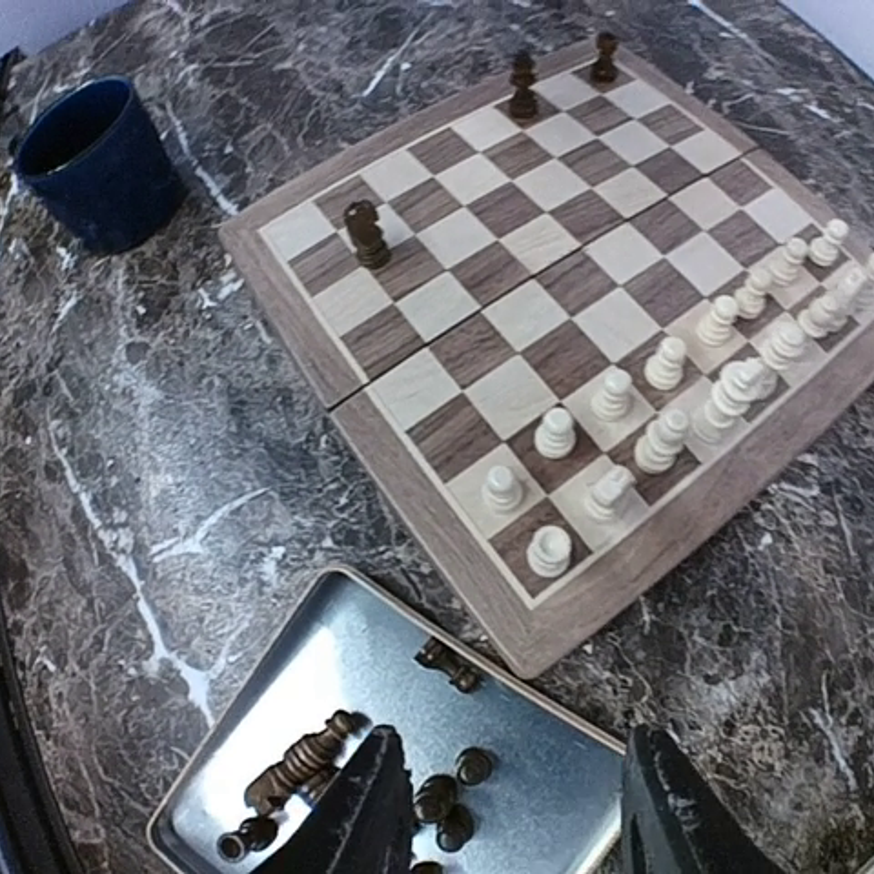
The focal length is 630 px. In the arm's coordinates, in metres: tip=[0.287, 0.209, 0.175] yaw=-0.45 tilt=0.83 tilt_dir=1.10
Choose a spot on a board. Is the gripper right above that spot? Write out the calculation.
Board: at (570, 237)
Spot straight below the gripper: (512, 708)
Offset right in the picture ≈ 0.029 m
Offset up in the picture ≈ 0.218 m
Picture right, in the arm's axes = (cos(yaw), sin(yaw)) = (cos(-0.45), sin(-0.45)) = (0.900, -0.435)
Picture up, in the arm's axes = (-sin(yaw), cos(yaw)) = (0.435, 0.900)
Move = offset right × picture right + offset up × picture up = 0.029 × (0.900, -0.435) + 0.218 × (0.435, 0.900) = (0.121, 0.184) m
Goal = tip + move = (0.287, 0.209) + (0.121, 0.184) = (0.408, 0.393) m
Length of the move = √(0.121² + 0.184²) = 0.220 m
Lined up (within 0.02 m)? 0.220 ≥ 0.02, so no
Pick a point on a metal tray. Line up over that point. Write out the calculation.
Metal tray: at (545, 811)
Spot straight below the gripper: (512, 708)
Offset right in the picture ≈ 0.013 m
Offset up in the picture ≈ -0.046 m
Picture right, in the arm's axes = (cos(yaw), sin(yaw)) = (cos(-0.45), sin(-0.45)) = (0.900, -0.435)
Picture up, in the arm's axes = (-sin(yaw), cos(yaw)) = (0.435, 0.900)
Move = offset right × picture right + offset up × picture up = 0.013 × (0.900, -0.435) + (-0.046) × (0.435, 0.900) = (-0.008, -0.047) m
Goal = tip + move = (0.287, 0.209) + (-0.008, -0.047) = (0.279, 0.162) m
Length of the move = √((-0.008)² + (-0.047)²) = 0.048 m
Lined up before moving (within 0.02 m)? 0.048 ≥ 0.02, so no
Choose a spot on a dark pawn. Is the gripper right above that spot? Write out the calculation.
Dark pawn: at (372, 250)
Spot straight below the gripper: (512, 708)
Offset right in the picture ≈ -0.067 m
Offset up in the picture ≈ 0.204 m
Picture right, in the arm's axes = (cos(yaw), sin(yaw)) = (cos(-0.45), sin(-0.45)) = (0.900, -0.435)
Picture up, in the arm's axes = (-sin(yaw), cos(yaw)) = (0.435, 0.900)
Move = offset right × picture right + offset up × picture up = -0.067 × (0.900, -0.435) + 0.204 × (0.435, 0.900) = (0.028, 0.213) m
Goal = tip + move = (0.287, 0.209) + (0.028, 0.213) = (0.315, 0.422) m
Length of the move = √(0.028² + 0.213²) = 0.215 m
Lined up (within 0.02 m)? 0.215 ≥ 0.02, so no
